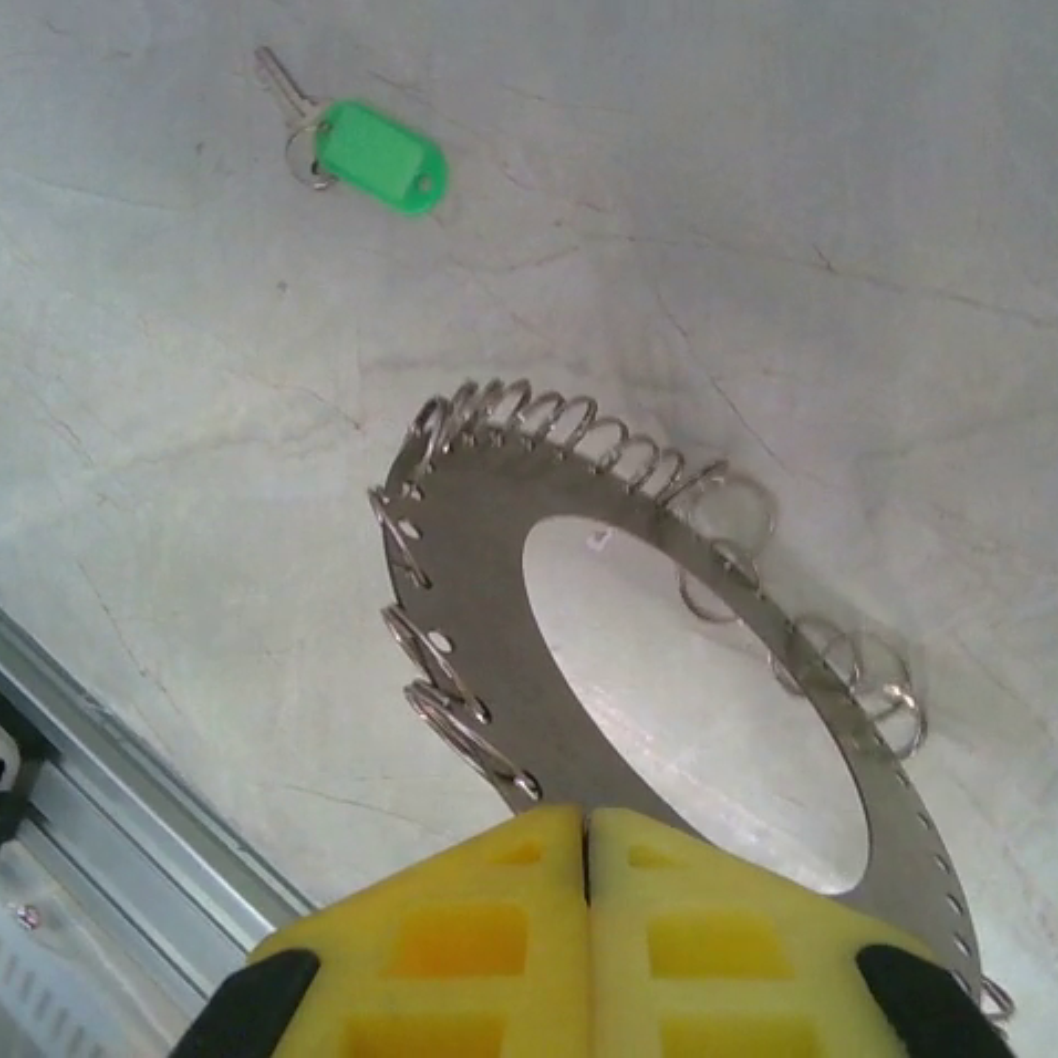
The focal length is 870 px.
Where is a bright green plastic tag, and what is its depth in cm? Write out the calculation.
Location: (368, 149)
Endpoints: (365, 190), (399, 123)
Apparent size = sqrt((399 - 365)**2 + (190 - 123)**2) = 75 px
Real size ~ 2.2 cm
Depth = focal length * real size / apparent size = 870 * 2.2 / 75 = 25.5 cm
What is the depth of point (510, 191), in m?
0.249
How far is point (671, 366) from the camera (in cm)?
23.4
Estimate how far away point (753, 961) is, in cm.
7.0
